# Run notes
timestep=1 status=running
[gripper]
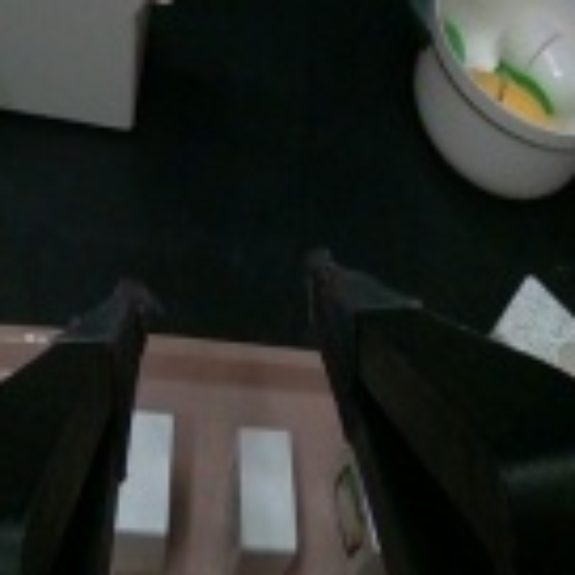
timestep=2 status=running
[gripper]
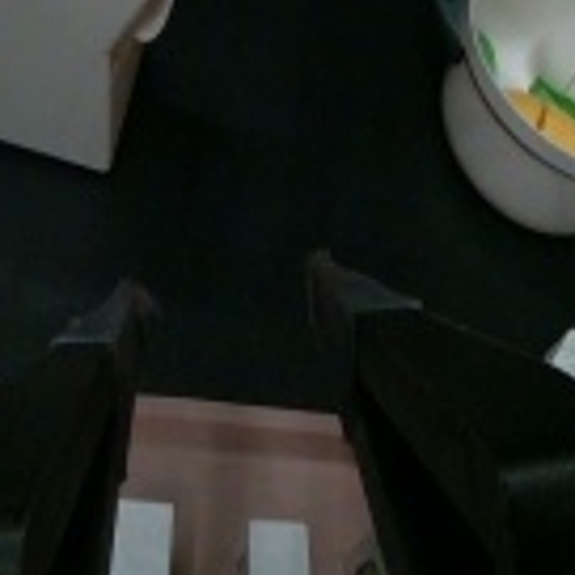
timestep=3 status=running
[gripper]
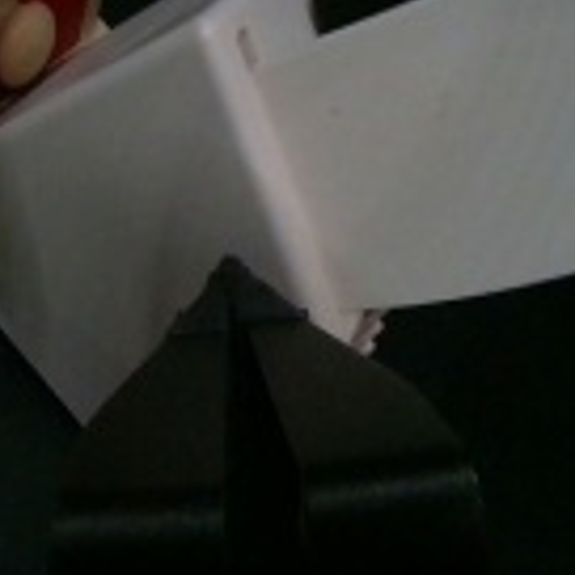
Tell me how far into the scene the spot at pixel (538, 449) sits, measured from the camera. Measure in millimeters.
314mm.
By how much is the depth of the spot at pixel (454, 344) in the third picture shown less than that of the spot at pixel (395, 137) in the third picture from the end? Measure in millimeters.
84mm.
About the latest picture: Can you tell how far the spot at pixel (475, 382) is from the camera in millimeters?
313mm.
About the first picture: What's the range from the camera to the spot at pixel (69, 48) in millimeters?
321mm.
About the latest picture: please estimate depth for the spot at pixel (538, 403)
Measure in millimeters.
325mm.
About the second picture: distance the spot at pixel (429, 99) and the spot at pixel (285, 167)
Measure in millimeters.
96mm.
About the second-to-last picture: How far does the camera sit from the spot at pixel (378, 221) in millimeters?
345mm.
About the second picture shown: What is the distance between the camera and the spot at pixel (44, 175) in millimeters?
310mm.
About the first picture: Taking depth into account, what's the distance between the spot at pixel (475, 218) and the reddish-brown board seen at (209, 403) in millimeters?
176mm.
